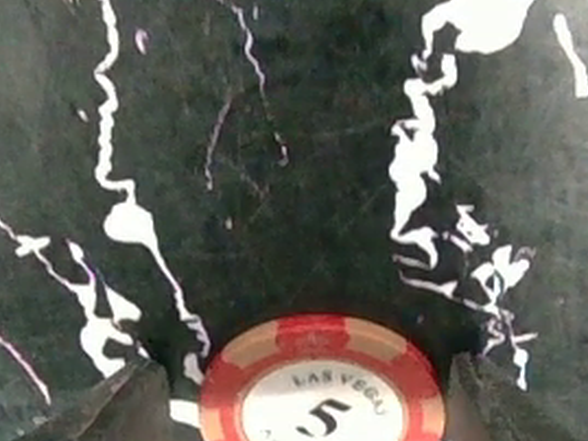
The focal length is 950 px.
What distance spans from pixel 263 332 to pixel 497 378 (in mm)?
37

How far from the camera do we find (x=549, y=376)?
14.9 cm

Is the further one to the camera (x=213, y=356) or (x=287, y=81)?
(x=213, y=356)

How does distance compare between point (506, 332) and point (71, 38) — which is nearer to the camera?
point (71, 38)

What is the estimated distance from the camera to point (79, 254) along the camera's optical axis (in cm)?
13.8

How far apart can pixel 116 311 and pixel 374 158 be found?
47 mm

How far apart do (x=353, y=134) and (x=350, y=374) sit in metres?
0.040

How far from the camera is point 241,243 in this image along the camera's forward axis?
0.446 feet

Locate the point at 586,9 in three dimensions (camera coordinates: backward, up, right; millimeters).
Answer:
(-114, 25, 35)

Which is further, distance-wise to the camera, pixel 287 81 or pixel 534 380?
pixel 534 380

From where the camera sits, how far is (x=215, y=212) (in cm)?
13.3

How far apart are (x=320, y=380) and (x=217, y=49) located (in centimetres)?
5.4

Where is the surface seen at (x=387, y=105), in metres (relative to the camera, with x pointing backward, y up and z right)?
(-0.122, 0.015, 0.012)

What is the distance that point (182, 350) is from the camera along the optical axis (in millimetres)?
148

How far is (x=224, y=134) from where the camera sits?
0.126 meters

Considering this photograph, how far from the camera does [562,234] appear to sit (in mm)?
132

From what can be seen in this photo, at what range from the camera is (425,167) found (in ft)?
0.417

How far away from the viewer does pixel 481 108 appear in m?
0.122

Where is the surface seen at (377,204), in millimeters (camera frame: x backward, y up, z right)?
(-131, 2, 12)

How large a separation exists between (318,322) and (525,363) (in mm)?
34
